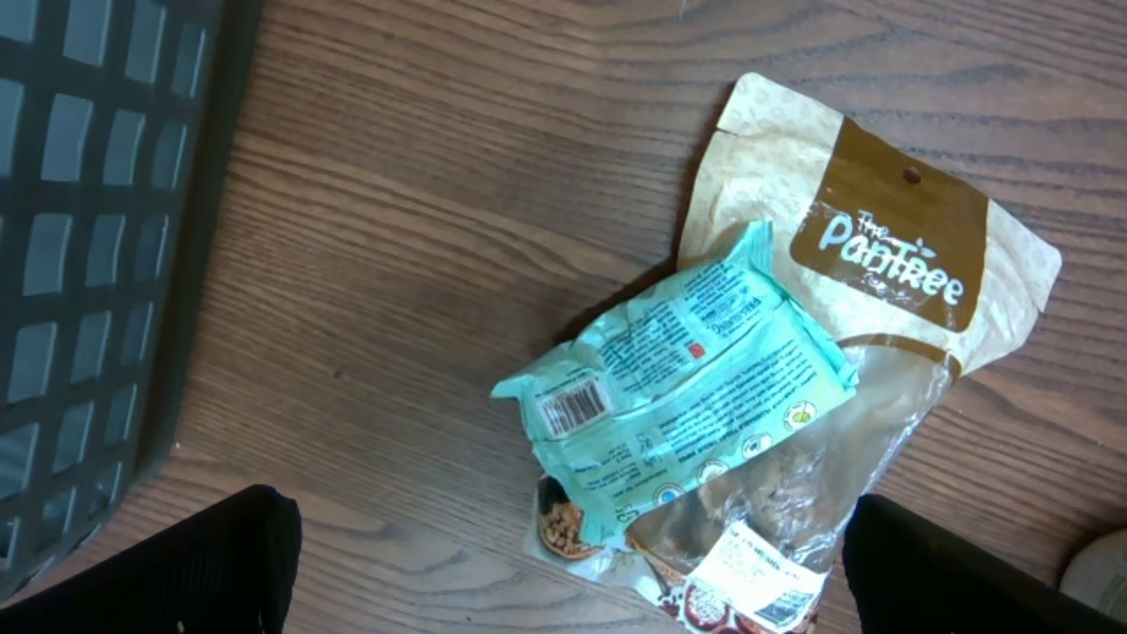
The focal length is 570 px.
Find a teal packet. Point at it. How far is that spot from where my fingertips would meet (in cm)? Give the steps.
Where the fingertips would meet: pixel (559, 521), depth ~ 9.5 cm
Teal packet: pixel (707, 368), depth ~ 21.4 cm
Forward = object depth - fingertip depth = 21.4 - 9.5 = 11.9 cm
Right of the fingertips ~ 5.4 cm
Down from the fingertips ~ -1.5 cm
Total distance = sqrt(forward**2 + right**2 + down**2) = sqrt(11.9**2 + 5.4**2 + (-1.5)**2) = 13.2 cm
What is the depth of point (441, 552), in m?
0.29
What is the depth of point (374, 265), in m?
0.27
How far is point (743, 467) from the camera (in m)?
0.22
